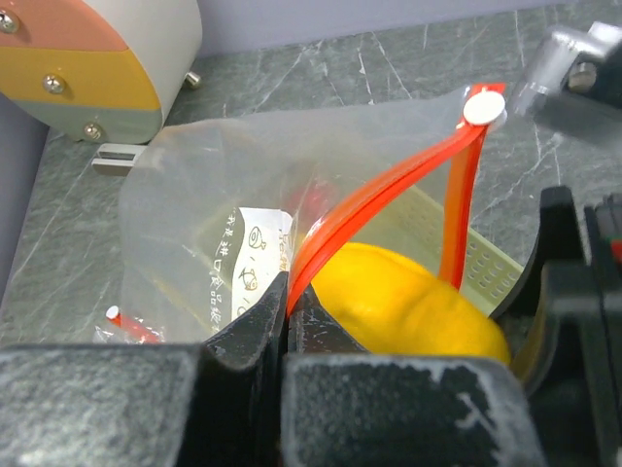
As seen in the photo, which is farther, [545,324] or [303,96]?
[303,96]

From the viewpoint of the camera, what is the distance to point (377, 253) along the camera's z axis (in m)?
0.184

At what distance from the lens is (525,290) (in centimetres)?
16.1

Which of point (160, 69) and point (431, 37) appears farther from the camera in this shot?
point (431, 37)

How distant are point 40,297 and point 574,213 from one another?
54.5 centimetres

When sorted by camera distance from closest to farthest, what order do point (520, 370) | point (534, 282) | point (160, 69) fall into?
point (520, 370) → point (534, 282) → point (160, 69)

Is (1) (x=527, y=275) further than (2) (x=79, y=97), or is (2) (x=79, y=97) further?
(2) (x=79, y=97)

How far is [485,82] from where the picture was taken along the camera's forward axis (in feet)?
1.845

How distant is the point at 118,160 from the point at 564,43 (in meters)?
0.538

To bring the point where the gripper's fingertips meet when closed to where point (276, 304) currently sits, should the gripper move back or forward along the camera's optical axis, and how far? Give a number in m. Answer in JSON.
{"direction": "back", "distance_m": 0.036}

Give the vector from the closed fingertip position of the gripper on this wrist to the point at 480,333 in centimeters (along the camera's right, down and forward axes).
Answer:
(7.0, 2.2, 0.8)

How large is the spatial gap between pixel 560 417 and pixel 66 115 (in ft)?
1.934

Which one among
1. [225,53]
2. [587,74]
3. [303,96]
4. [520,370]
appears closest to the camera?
[587,74]

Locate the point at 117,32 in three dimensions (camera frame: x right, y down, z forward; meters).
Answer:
(-0.192, -0.203, 0.375)

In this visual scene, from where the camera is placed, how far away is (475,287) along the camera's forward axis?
0.410 meters

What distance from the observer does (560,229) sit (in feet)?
0.474

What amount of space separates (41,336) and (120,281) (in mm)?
105

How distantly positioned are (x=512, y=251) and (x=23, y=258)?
2.008 ft

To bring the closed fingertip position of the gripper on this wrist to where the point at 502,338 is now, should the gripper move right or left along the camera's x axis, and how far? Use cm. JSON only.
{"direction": "right", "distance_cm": 8.3}

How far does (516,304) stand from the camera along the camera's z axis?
16.6 centimetres

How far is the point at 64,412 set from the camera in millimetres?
31

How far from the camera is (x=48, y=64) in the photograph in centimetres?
42.0

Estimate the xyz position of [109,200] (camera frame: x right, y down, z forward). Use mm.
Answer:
(-276, -48, 521)

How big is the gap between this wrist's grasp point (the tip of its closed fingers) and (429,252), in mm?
309

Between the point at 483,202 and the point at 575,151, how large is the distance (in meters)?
0.153

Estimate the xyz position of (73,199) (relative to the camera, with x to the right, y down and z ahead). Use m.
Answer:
(-0.331, -0.051, 0.527)

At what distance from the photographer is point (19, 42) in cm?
39.8
